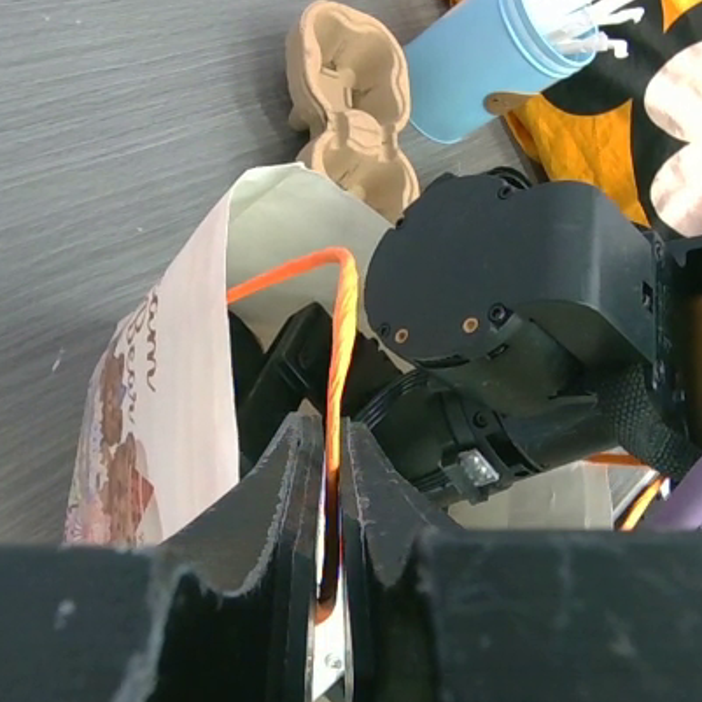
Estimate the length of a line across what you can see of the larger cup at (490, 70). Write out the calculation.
Actual size ≈ 9.9 cm
Opposite edges: (448, 12), (514, 103)
Size in the image = √((514 - 448)² + (103 - 12)²) = 112 px
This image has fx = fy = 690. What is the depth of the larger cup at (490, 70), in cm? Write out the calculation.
Distance = focal length · actual size / size in the image = 690 · 9.9 / 112 = 61.0 cm
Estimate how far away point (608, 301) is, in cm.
16.9
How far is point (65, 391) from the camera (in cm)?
43.2
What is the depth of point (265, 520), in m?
0.086
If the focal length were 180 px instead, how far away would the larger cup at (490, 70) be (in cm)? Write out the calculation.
Distance = focal length · actual size / size in the image = 180 · 9.9 / 112 = 15.9 cm
